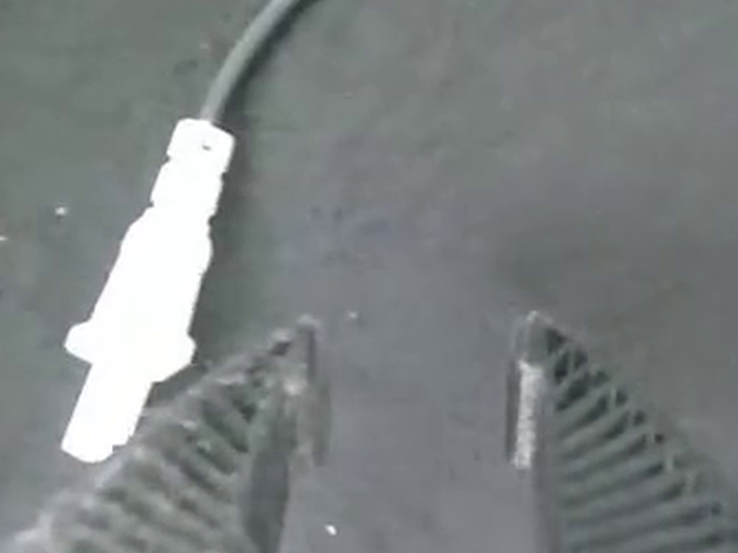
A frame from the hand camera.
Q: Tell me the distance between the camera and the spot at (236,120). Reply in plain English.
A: Relative to the camera, the spot at (236,120) sits at a depth of 15.7cm.
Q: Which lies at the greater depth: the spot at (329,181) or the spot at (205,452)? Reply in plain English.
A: Ranking the spot at (329,181) and the spot at (205,452) by depth, the farther comes out as the spot at (329,181).
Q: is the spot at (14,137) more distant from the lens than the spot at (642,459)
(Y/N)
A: Y
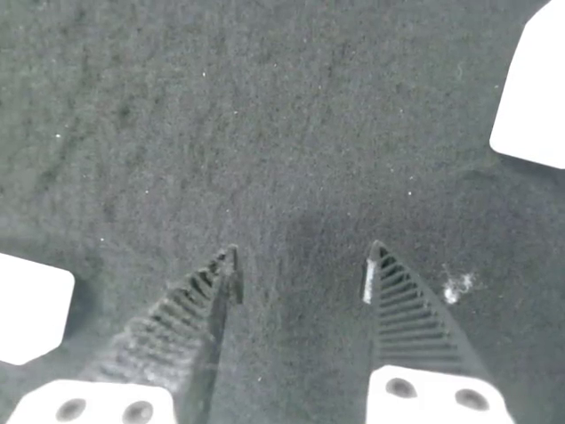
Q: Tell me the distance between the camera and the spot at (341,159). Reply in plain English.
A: Relative to the camera, the spot at (341,159) sits at a depth of 14.5cm.
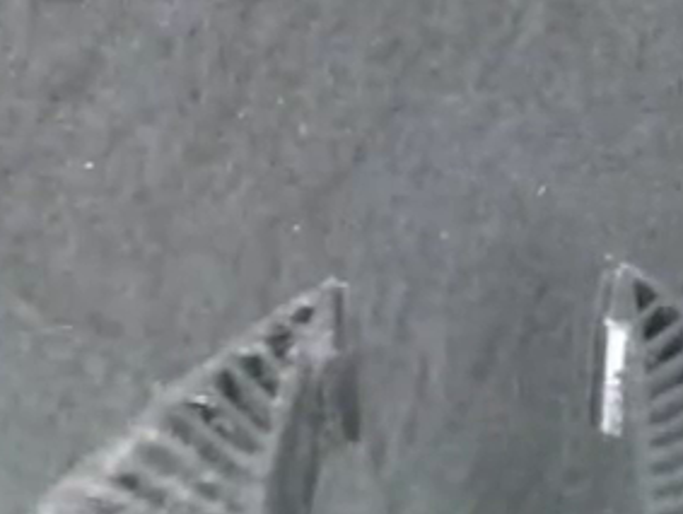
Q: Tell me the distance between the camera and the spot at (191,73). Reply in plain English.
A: Relative to the camera, the spot at (191,73) sits at a depth of 16.1cm.
